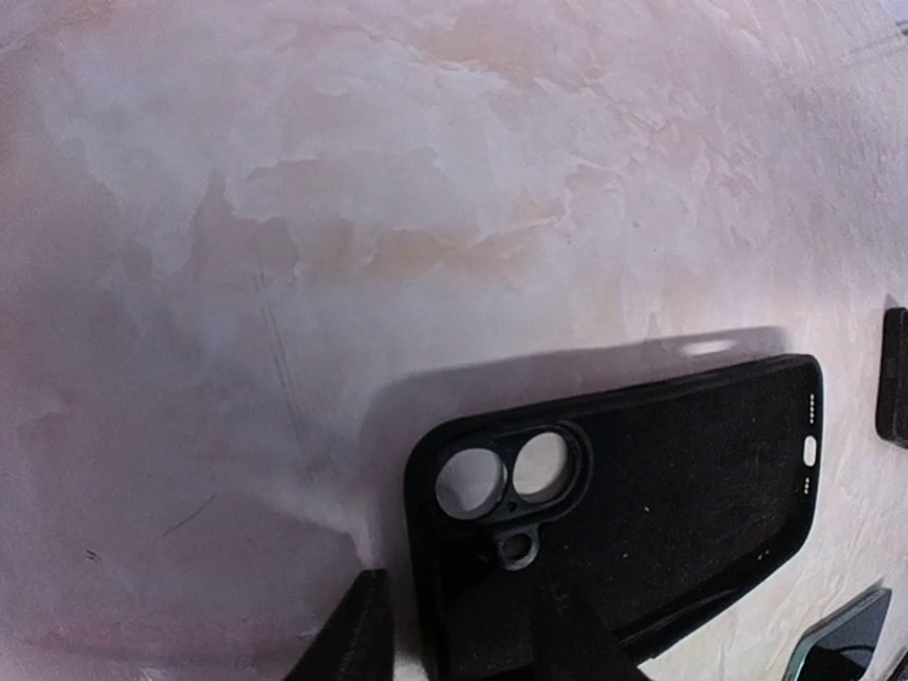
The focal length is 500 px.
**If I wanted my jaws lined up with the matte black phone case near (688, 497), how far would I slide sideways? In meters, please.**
right 0.07 m

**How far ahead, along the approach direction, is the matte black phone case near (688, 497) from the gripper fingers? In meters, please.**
about 0.03 m

